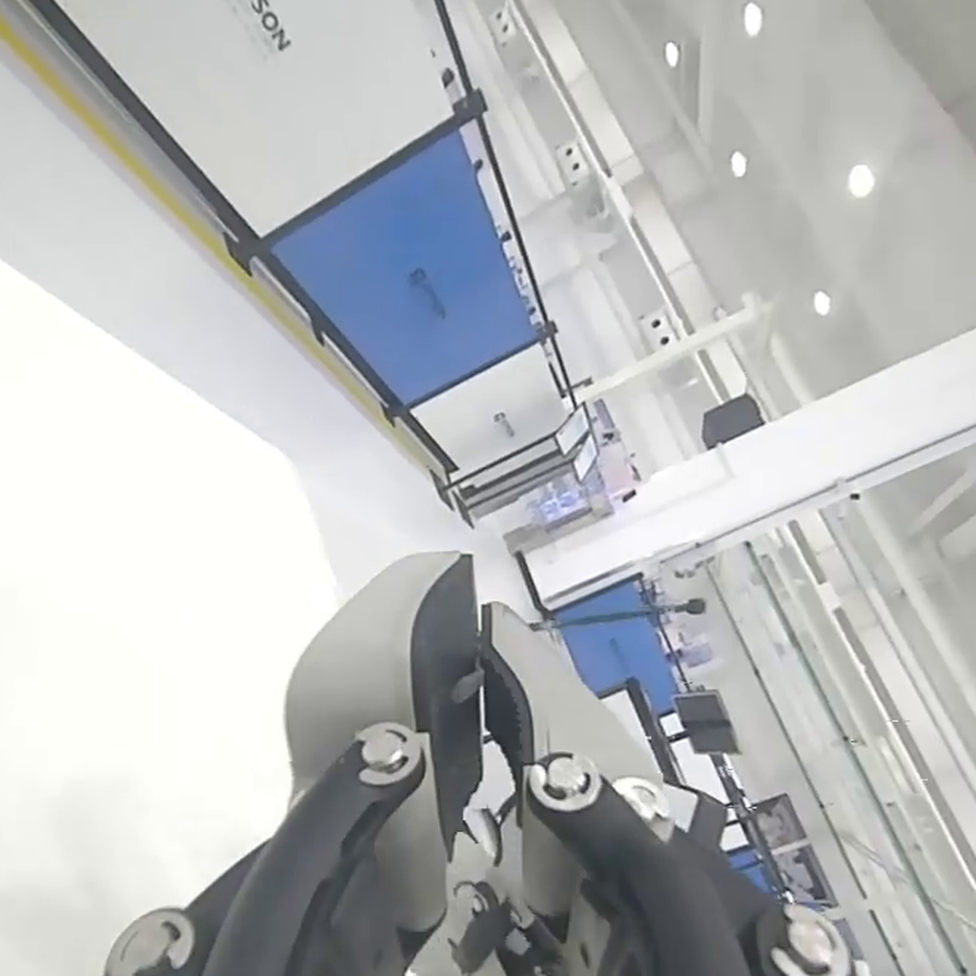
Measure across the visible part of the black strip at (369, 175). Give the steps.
Physical span ~ 92.4 cm
Edges: (257, 251), (483, 100)
Span in the image = sqrt((483 - 257)**2 + (251 - 100)**2) = 272 px
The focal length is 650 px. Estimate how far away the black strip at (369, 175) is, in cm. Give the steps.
Distance from the camera = focal length * physical span / span in the image = 650 * 92.4 / 272 = 220.8 cm
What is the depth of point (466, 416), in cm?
358.9
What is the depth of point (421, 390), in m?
3.29
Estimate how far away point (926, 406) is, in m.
2.59
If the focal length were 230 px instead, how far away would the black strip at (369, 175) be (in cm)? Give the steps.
Distance from the camera = focal length * physical span / span in the image = 230 * 92.4 / 272 = 78.1 cm
